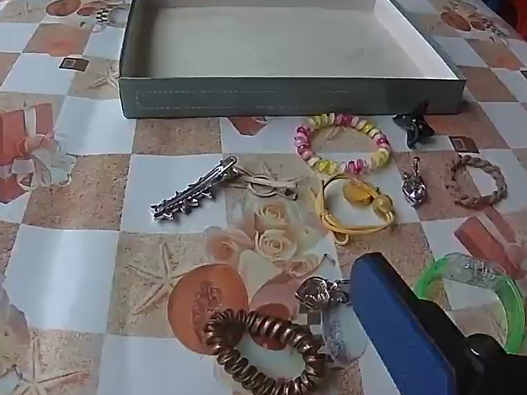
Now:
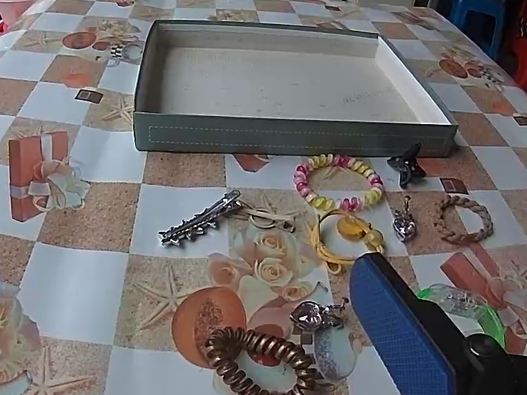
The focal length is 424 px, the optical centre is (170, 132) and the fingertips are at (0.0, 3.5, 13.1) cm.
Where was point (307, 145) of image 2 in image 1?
[307, 105]
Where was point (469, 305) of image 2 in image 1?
[487, 275]
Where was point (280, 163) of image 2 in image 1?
[279, 125]
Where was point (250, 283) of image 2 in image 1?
[251, 258]
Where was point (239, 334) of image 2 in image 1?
[241, 318]
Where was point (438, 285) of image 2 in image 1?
[453, 254]
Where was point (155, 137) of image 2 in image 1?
[144, 103]
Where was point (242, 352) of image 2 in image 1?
[244, 336]
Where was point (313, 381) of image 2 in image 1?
[323, 366]
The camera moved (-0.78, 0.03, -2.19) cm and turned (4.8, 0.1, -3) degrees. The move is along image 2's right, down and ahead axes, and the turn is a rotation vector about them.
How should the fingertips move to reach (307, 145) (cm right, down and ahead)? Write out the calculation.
Match in image 1: (307, 105)
Lens distortion: small
Corrected for the turn = (307, 105) rotated by (-4.8, -0.1, 3) degrees = (306, 148)
Disparity in y = 148 − 145 = 3 px, too small to triangulate
Depth ≈ 33.6 cm
Right of the camera ≈ 11.2 cm
Down from the camera ≈ 1.1 cm
Offset = (right, down, depth) − fingertips = (11.2, 1.1, 33.6) − (0.0, 3.5, 13.1) = (11.2, -2.4, 20.5) cm
Between the fingers? no
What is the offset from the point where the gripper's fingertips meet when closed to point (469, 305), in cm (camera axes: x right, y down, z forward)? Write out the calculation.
Match in image 1: (487, 275)
Lens distortion: too large to triangulate
Depth ≈ 20.5 cm
Right of the camera ≈ 19.1 cm
Down from the camera ≈ 11.1 cm
Offset = (right, down, depth) − fingertips = (19.1, 11.1, 20.5) − (0.0, 3.5, 13.1) = (19.1, 7.6, 7.4) cm
Between the fingers? no
